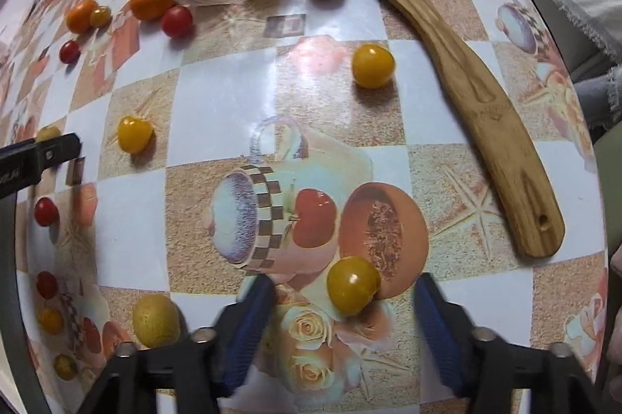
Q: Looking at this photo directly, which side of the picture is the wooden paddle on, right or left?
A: right
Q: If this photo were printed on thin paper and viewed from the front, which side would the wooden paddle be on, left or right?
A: right
